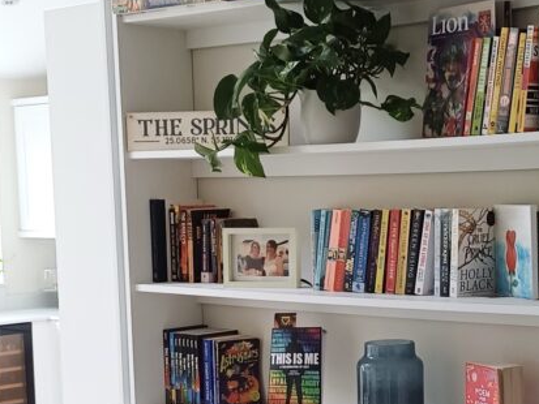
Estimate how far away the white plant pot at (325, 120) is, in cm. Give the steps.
Opposite edges: (299, 119), (360, 119)
Real span ~ 13.7 cm
Span in the image = 360 - 299 = 61 px
Focal length ~ 1310 px
Depth = focal length * real span / span in the image = 1310 * 13.7 / 61 = 294.2 cm
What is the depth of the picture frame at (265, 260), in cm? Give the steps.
Opposite edges: (222, 256), (298, 256)
Real span ~ 18.3 cm
Span in the image = 298 - 222 = 76 px
Depth = focal length * real span / span in the image = 1310 * 18.3 / 76 = 315.4 cm
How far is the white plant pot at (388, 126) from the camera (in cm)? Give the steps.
Opposite edges: (359, 125), (421, 128)
Real span ~ 14.3 cm
Span in the image = sqrt((421 - 359)**2 + (128 - 125)**2) = 62 px
Depth = focal length * real span / span in the image = 1310 * 14.3 / 62 = 302.1 cm
